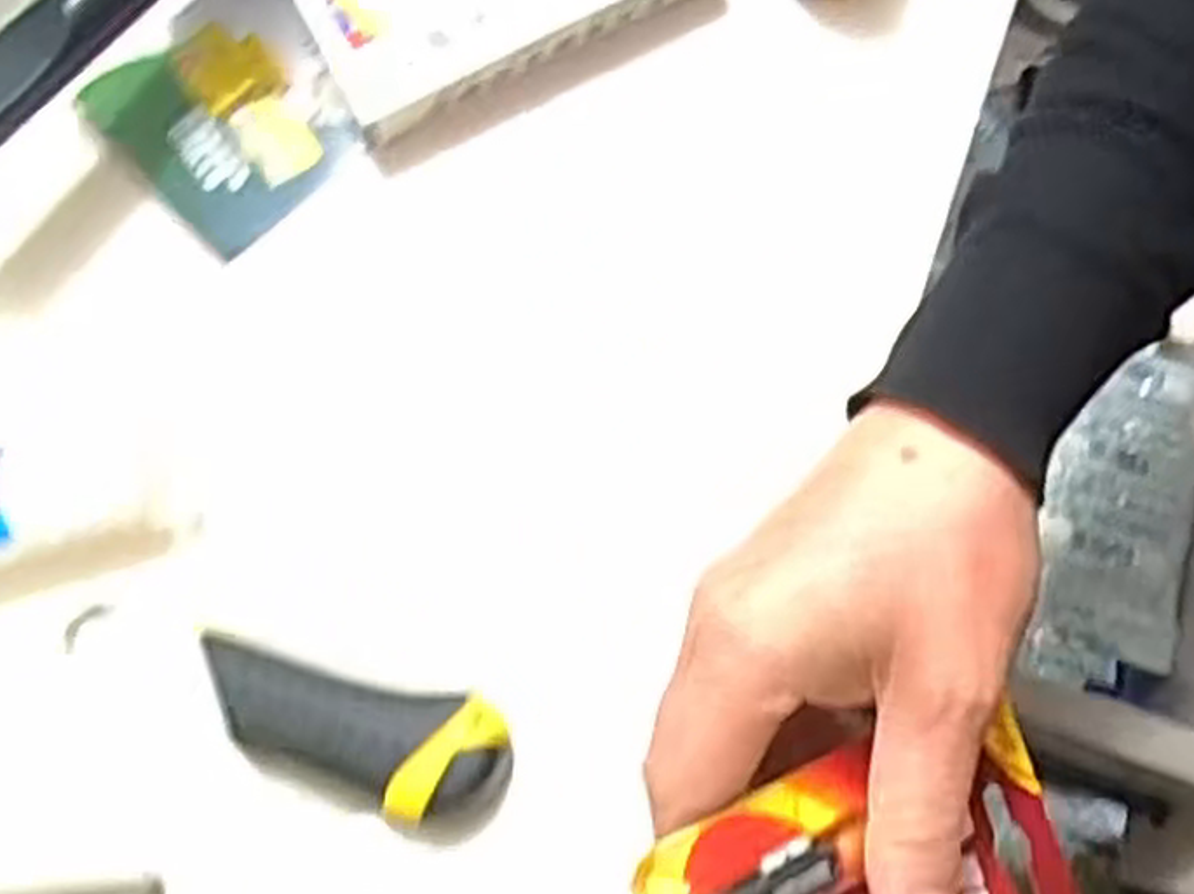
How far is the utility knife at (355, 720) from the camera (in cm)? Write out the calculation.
Edges: (215, 695), (512, 767)
Physical size across the line of sight ≈ 9.6 cm
Apparent size = √((512 − 215)² + (767 − 695)²) = 306 px
Focal length ≈ 1240 px
Distance from the camera = focal length × physical size ÷ apparent size = 1240 × 9.6 ÷ 306 = 38.9 cm
